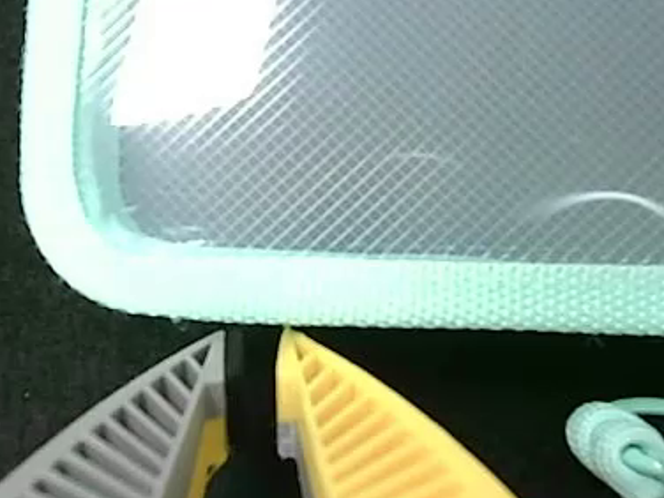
Prompt: Compared with pixel (315, 449), is pixel (82, 214) closer to the camera?
Response: Nope

Prompt: How far back from the lens is pixel (233, 246)? Measure in cm. Answer in a sentence.
Response: From the viewpoint of this photo, pixel (233, 246) is 14.2 cm away.

Prompt: Find the distance between pixel (315, 449) and pixel (129, 290). Measure in cm. Answer in a sentence.
Response: The estimated distance from pixel (129, 290) to pixel (315, 449) is 4.5 cm.

Prompt: Guess how far pixel (150, 364) is from the lens. Measure in cm. Answer in a sentence.
Response: Pixel (150, 364) sits 15.2 cm from the camera.

Prompt: Tell me the distance between the camera and pixel (129, 290). Measure in cm. Answer in a sentence.
Response: Measured from the camera, pixel (129, 290) is 12.9 cm away.

Prompt: Camera distance of pixel (285, 283)? Measure in cm. Answer in a sentence.
Response: From the lens, pixel (285, 283) is about 12.8 cm away.

Prompt: How far is pixel (617, 294) away from pixel (150, 364)? Measure in cm. Answer in a sentence.
Response: Measured in 3D, the distance from pixel (617, 294) to pixel (150, 364) is 8.3 cm.

